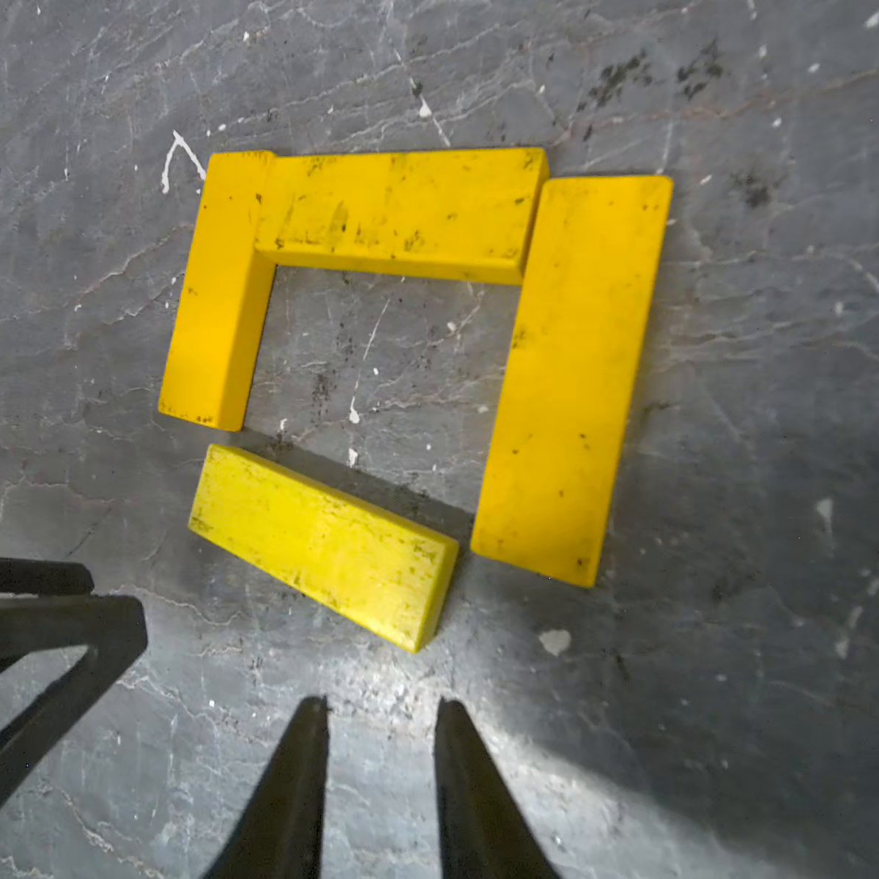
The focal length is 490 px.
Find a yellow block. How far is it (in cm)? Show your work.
Pixel: (599, 227)
Opposite edges: (508, 358), (633, 383)
Size in pixels = √((633 − 508)² + (383 − 358)²) = 127 px
Actual size ≈ 2.9 cm
Depth = focal length × actual size ÷ size in pixels = 490 × 2.9 ÷ 127 = 11.2 cm
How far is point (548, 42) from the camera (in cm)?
14.0
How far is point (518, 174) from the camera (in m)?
0.13
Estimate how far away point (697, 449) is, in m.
0.12
